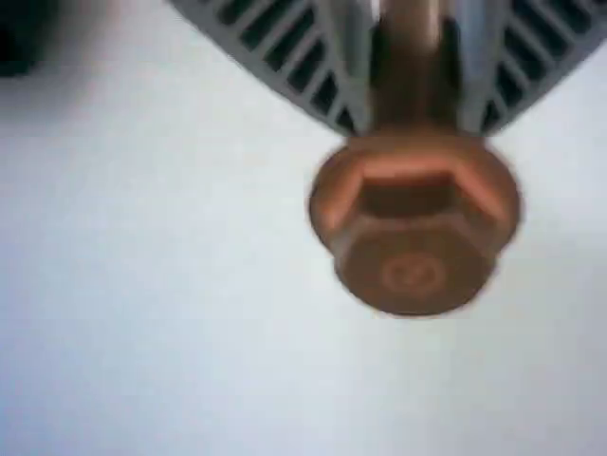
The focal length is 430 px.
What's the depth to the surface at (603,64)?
~0.109 m
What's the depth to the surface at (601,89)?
~0.112 m
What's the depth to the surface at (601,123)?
~0.116 m
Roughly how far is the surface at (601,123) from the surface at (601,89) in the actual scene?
~0.009 m
